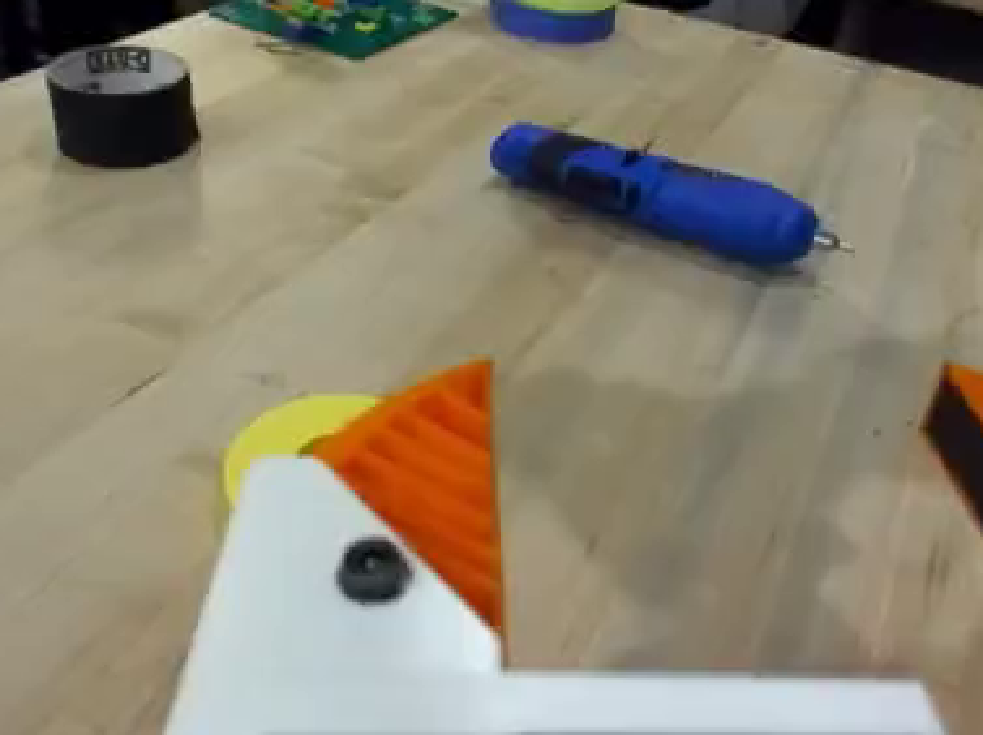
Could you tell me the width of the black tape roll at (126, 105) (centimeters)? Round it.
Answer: About 8 cm
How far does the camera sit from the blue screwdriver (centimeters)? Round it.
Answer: About 56 cm
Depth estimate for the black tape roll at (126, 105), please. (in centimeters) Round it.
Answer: About 56 cm
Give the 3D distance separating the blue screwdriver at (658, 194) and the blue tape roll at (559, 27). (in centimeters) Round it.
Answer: About 34 cm
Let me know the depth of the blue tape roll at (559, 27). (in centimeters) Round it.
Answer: About 84 cm
